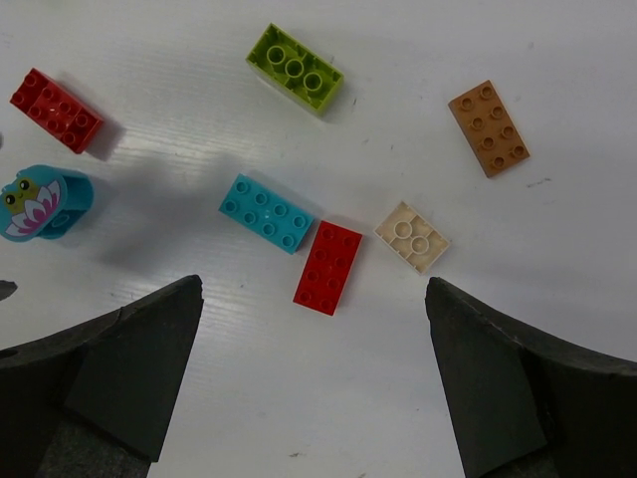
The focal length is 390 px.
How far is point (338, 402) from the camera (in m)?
0.31
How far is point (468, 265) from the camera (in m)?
0.30
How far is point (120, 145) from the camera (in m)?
0.30
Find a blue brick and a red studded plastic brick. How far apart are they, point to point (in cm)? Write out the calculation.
Blue brick: pixel (269, 214), depth ≈ 28.1 cm
Red studded plastic brick: pixel (65, 117), depth ≈ 28.5 cm
Offset across the image ≈ 16.8 cm
Depth offset = 28.5 − 28.1 = 0.4 cm
Straight-line distance = √(offset across the image² + depth offset²) = √(16.8² + 0.4²) = 16.8 cm
